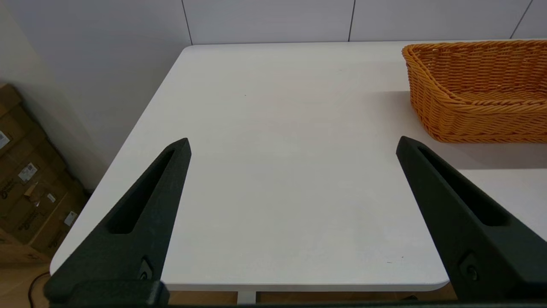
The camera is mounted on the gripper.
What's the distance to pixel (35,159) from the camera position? About 98.8 cm
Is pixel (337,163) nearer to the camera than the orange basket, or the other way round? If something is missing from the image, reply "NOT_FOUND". Pixel (337,163)
